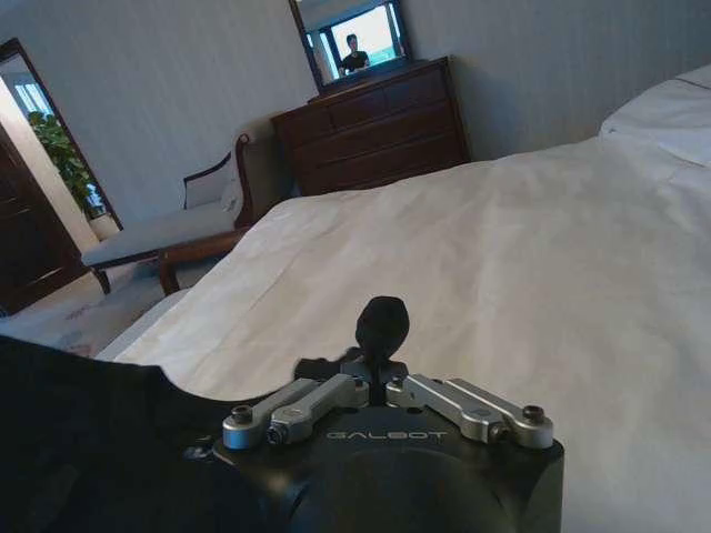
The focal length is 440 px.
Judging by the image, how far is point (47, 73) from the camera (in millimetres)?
3596

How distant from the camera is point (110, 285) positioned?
374.3cm

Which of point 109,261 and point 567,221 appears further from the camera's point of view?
point 109,261

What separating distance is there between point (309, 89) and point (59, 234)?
3.123m

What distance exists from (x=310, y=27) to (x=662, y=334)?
308.4cm

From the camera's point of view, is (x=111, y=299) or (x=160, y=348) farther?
(x=111, y=299)

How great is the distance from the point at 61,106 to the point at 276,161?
216.5cm

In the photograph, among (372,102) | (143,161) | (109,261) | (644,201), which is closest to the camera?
(644,201)

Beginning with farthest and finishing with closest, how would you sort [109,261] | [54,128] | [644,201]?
[54,128], [109,261], [644,201]

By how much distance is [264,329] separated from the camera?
0.669 m

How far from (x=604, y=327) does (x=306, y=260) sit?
57.2 cm

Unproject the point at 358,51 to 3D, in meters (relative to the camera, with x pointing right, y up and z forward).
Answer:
(0.048, 1.478, 2.913)

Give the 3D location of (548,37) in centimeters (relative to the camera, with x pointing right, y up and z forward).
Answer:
(121.0, 143.5, 264.2)

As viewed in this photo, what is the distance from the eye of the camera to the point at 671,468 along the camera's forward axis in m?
0.296

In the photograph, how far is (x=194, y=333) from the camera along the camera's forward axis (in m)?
0.744

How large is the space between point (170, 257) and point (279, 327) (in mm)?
1132

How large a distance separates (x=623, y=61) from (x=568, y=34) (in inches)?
14.68

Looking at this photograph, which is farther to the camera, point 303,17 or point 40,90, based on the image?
point 40,90

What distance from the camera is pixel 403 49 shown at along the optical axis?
9.268ft

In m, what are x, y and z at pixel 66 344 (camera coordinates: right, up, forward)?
(-1.846, -0.482, 2.785)

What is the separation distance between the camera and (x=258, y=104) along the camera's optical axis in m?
3.275

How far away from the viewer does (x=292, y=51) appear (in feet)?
9.971

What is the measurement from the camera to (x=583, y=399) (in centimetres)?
36.5
